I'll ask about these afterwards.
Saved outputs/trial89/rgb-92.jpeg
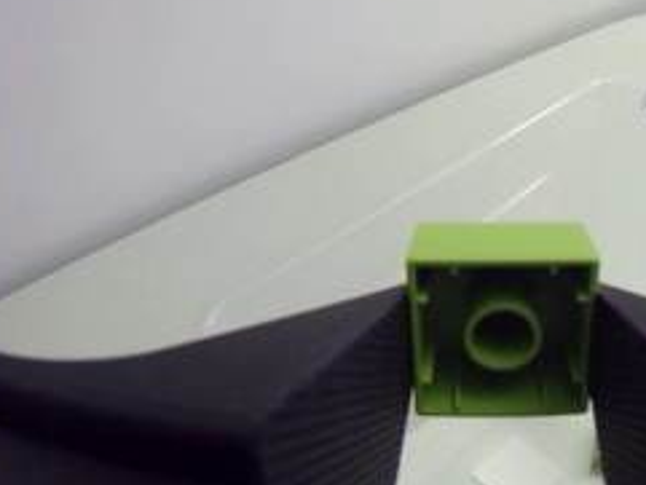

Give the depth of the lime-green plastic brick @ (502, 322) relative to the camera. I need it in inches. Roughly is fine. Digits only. 4
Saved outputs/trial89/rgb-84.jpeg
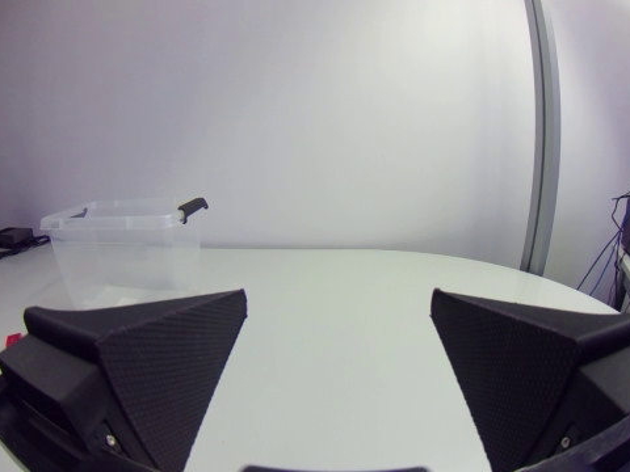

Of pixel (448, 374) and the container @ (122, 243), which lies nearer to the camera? pixel (448, 374)
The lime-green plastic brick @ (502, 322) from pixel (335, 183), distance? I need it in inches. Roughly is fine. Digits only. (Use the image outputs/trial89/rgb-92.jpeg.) 18
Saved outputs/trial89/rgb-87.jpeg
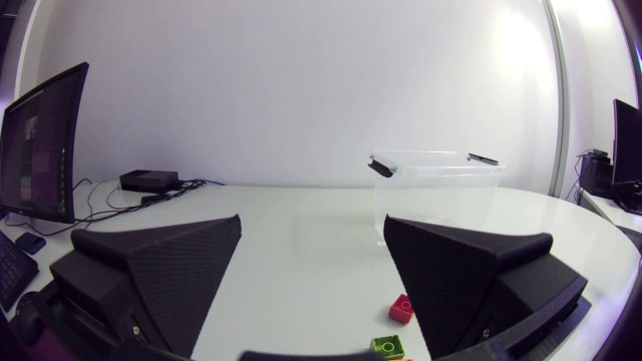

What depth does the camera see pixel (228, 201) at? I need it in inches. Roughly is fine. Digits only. 26
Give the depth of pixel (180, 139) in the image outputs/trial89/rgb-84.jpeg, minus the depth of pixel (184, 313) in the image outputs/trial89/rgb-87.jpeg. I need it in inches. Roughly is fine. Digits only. 27
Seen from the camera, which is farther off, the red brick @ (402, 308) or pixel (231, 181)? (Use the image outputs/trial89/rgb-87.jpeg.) pixel (231, 181)
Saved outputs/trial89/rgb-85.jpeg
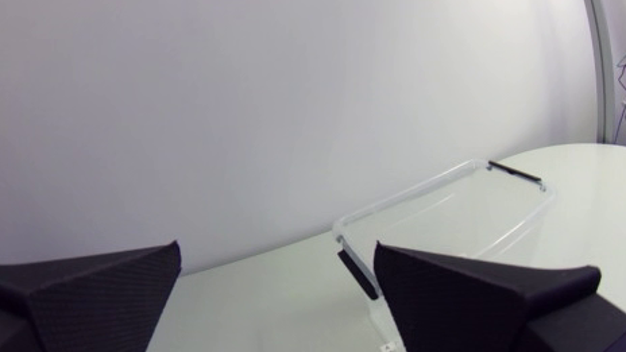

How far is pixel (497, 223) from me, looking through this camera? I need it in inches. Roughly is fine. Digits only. 18
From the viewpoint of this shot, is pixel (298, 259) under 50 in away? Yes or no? yes
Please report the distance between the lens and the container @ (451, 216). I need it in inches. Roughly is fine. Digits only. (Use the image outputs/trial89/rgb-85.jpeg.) 19
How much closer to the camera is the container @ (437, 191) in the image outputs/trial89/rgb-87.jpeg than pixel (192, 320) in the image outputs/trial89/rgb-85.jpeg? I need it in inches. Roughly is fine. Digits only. 7
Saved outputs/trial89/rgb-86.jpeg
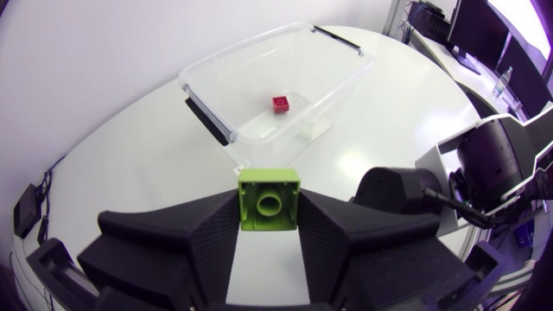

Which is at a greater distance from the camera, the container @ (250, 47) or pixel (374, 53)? pixel (374, 53)
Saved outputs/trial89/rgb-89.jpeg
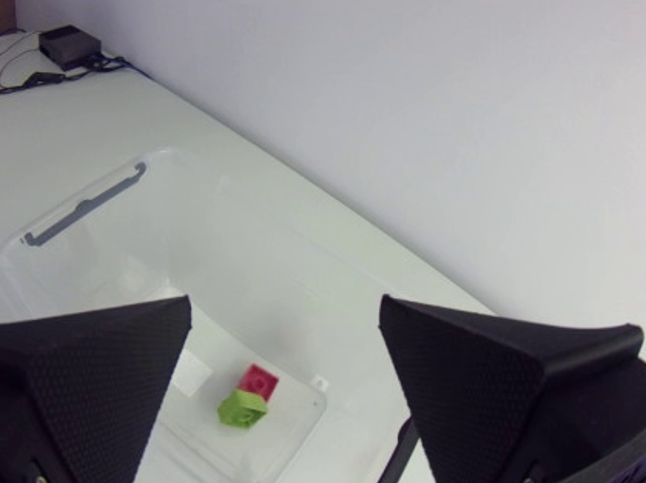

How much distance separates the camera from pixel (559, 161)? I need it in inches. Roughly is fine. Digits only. 14
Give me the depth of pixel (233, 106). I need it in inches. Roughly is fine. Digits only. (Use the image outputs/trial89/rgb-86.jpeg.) 15
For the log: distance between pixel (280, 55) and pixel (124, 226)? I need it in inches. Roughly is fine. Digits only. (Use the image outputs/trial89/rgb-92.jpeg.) 8
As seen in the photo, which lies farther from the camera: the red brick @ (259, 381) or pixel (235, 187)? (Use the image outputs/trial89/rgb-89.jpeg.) red brick @ (259, 381)
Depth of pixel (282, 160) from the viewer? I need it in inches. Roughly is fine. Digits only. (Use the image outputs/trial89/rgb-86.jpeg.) 13
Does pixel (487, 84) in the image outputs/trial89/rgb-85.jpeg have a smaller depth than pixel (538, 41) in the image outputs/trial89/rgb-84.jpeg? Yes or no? no
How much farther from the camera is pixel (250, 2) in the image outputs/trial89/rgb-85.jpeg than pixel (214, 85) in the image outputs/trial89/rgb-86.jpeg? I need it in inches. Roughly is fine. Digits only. 9
